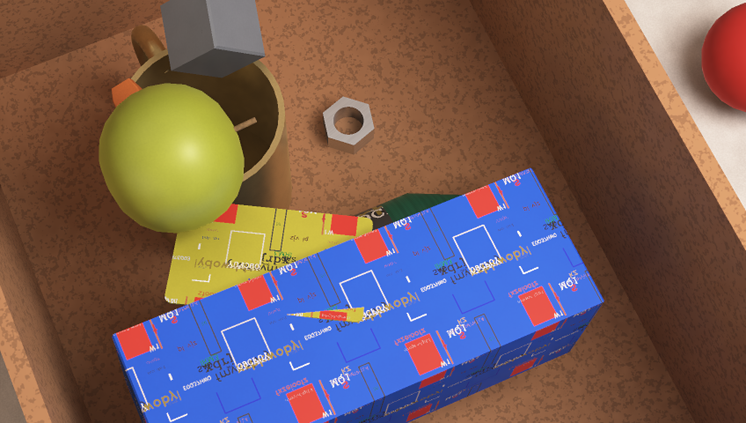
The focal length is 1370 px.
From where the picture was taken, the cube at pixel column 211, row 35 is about 62 centimeters away.
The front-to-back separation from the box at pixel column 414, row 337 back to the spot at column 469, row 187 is 16 centimeters.
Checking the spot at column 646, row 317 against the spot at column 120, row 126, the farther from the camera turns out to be the spot at column 646, row 317.
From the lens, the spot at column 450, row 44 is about 78 centimeters away.
